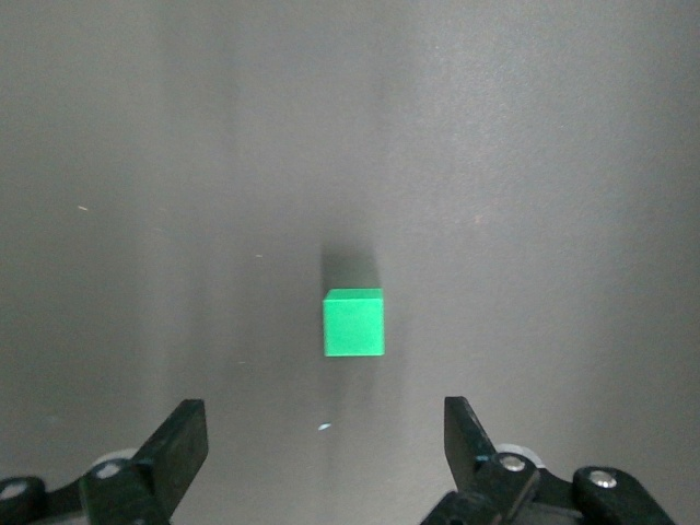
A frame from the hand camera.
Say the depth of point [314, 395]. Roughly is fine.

0.29 m

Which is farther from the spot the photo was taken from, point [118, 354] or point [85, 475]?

Point [118, 354]

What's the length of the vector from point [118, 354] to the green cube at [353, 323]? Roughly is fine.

0.17 m

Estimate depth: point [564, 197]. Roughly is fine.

0.27 m

